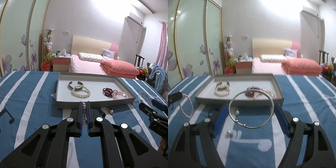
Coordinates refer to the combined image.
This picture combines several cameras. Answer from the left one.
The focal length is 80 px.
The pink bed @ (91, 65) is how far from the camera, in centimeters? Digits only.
159.2
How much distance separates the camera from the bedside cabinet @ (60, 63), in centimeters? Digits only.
191.8
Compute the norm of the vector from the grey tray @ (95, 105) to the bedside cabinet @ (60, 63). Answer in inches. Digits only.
73.7
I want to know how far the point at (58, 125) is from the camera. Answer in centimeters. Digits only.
6.4
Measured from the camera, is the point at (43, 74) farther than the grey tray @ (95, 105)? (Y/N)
Y
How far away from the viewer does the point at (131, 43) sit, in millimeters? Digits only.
2291
